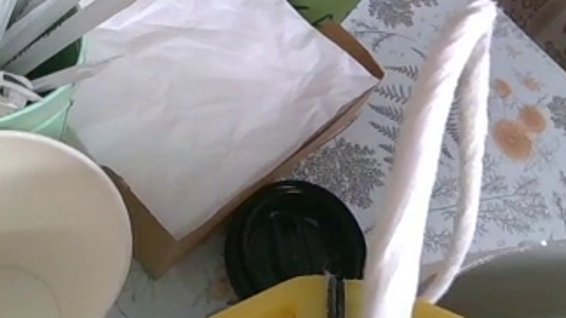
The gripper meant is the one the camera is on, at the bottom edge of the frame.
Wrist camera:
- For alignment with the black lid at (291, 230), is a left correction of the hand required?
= yes
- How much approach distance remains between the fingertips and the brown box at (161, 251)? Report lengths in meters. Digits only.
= 0.225
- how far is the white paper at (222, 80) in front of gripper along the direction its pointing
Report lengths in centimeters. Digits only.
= 33.8
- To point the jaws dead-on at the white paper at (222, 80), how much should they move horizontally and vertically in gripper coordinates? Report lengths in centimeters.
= left 7.1 and down 13.8
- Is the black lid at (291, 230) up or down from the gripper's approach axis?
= down
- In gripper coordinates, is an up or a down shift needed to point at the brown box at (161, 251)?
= down
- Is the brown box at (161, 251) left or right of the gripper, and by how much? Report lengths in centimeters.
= left 9.3
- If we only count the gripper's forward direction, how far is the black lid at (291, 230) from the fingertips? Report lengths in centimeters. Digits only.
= 27.6
